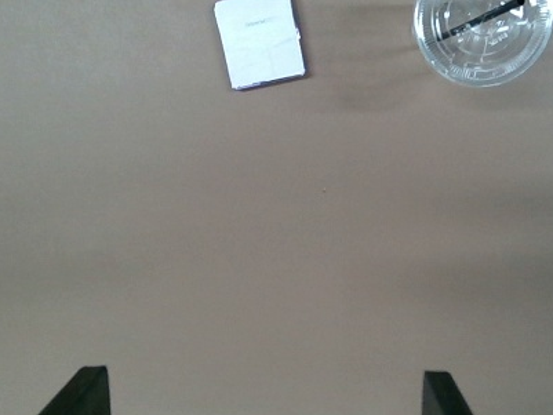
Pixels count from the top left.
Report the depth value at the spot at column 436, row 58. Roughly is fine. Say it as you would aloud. Thirty-nine centimetres.
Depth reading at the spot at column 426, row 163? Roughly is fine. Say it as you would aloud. Fifty-three centimetres.
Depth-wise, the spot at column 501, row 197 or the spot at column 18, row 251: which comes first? The spot at column 501, row 197.
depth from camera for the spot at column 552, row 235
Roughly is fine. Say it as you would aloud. Fifty-three centimetres.
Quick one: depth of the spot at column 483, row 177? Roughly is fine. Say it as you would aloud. Fifty-three centimetres.
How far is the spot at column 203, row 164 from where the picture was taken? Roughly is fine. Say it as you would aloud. Fifty-six centimetres.
